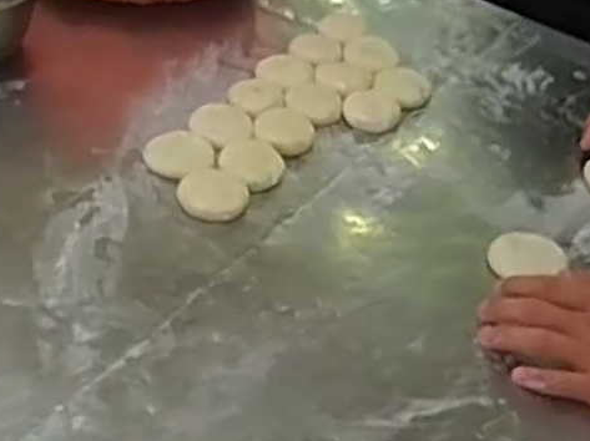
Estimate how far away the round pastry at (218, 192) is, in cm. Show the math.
Edge pixels: (176, 195), (250, 195)
True size ~ 6.4 cm
Apparent size = 250 - 176 = 74 px
Focal length ~ 850 px
Depth = focal length * true size / apparent size = 850 * 6.4 / 74 = 73.5 cm
